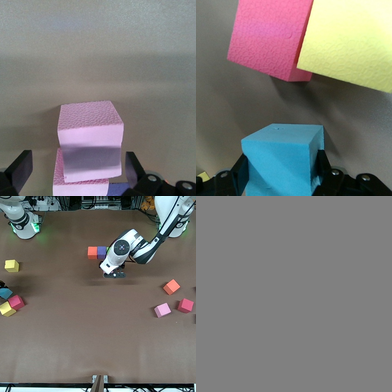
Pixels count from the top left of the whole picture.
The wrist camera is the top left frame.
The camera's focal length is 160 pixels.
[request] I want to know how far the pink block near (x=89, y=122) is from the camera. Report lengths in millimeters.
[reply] 143 millimeters.
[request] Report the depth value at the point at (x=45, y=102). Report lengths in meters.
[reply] 0.183 meters.
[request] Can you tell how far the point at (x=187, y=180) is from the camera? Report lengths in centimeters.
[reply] 26.6 centimeters.
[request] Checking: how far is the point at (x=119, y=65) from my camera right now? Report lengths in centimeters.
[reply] 18.1 centimeters.
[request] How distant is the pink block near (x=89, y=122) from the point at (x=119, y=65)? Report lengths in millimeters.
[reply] 77 millimeters.
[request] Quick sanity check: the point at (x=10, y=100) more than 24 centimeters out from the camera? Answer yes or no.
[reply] No.
